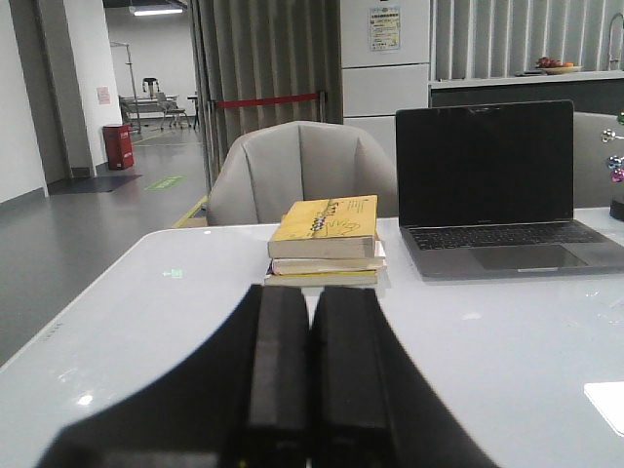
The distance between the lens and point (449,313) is 21.7 inches.
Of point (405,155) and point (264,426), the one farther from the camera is point (405,155).
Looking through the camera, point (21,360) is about 20.0 inches away.
